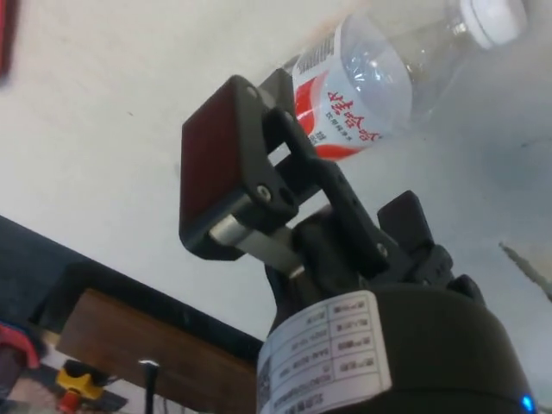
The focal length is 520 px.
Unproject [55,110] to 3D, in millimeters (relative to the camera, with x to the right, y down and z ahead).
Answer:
(-181, -86, 431)

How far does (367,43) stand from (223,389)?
0.867 meters

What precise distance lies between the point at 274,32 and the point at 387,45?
9.3 centimetres

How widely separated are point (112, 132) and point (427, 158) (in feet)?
0.822

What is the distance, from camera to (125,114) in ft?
1.347

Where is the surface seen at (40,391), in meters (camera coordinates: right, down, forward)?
(-0.646, 0.477, 1.442)

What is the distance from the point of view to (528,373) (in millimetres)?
553

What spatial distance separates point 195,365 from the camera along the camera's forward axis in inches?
36.94

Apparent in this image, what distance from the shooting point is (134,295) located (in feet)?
2.692

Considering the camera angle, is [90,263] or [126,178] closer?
[126,178]

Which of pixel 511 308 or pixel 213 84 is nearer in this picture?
pixel 213 84

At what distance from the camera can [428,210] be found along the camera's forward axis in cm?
40.0

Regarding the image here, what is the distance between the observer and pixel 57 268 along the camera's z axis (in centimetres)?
95.9

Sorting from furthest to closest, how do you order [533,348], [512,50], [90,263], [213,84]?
1. [90,263]
2. [533,348]
3. [213,84]
4. [512,50]

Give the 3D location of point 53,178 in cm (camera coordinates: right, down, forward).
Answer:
(-21.6, -3.7, 51.2)

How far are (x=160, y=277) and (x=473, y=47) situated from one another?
442 millimetres

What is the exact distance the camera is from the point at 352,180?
0.398m

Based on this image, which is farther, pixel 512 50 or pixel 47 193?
pixel 47 193

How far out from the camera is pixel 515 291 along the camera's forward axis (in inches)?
17.68

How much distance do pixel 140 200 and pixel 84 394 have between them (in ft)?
2.823

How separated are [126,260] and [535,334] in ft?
1.425

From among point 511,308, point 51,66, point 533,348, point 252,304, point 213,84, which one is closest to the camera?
point 213,84

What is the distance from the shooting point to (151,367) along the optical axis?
0.994 m
